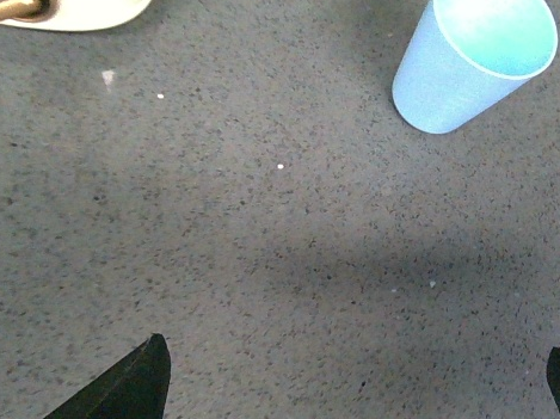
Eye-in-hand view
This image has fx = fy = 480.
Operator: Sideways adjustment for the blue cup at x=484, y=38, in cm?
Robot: right 10.0 centimeters
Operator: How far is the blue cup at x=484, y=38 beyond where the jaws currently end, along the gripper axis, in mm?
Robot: 250 millimeters
